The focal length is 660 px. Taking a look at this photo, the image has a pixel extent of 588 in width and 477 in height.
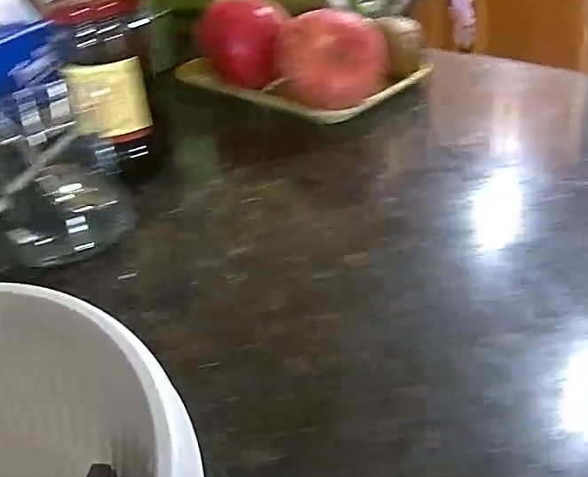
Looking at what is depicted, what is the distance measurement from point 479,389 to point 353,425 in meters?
0.064

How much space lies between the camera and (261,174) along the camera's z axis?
46.7 cm

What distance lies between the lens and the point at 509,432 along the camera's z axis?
0.908 ft

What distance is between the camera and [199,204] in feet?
1.447

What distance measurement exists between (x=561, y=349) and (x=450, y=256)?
0.091 m

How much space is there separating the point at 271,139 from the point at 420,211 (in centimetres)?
14.3

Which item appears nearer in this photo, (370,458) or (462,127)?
(370,458)

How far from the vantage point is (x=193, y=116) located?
0.555 metres

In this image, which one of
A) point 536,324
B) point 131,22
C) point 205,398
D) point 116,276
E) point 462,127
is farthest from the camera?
point 462,127

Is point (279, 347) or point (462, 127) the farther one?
point (462, 127)

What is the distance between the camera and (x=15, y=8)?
0.485 metres

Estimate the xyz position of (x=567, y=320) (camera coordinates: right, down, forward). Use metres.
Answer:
(0.147, 0.039, 0.334)

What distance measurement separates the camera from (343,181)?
45.6 centimetres

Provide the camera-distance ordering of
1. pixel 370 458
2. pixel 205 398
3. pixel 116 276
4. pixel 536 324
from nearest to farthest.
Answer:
pixel 370 458 < pixel 205 398 < pixel 536 324 < pixel 116 276

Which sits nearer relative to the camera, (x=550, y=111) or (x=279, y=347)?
(x=279, y=347)

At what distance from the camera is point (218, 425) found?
0.944ft

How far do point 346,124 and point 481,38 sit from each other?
2.249 meters

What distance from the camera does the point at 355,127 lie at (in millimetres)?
522

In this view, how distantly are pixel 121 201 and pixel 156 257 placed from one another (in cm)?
5.3

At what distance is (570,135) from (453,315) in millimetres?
252

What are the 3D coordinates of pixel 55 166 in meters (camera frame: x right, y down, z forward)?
(-0.148, -0.048, 0.400)

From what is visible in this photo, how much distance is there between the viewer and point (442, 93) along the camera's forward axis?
0.571 meters

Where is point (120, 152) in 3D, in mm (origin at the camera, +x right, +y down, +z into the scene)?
(-118, -61, 449)
